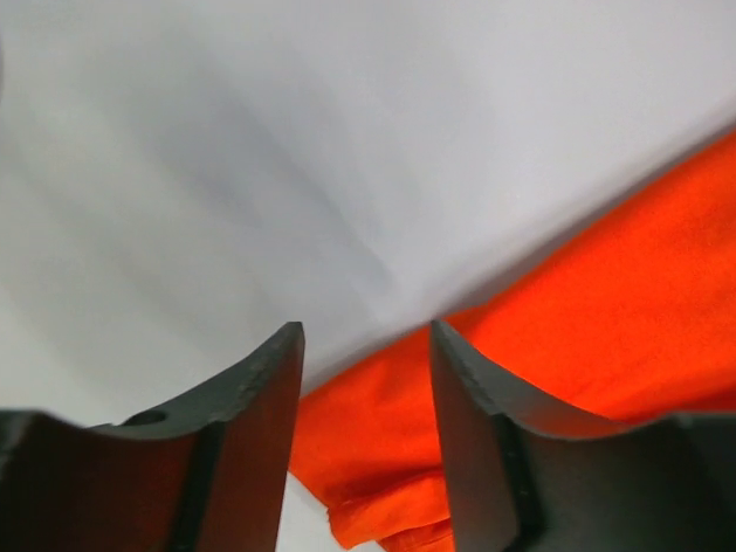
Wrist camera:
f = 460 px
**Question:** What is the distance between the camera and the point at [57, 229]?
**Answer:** 20.0cm

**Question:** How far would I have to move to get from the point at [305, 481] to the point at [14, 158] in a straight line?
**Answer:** 19.1cm

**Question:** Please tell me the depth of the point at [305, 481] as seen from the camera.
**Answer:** 21.7cm

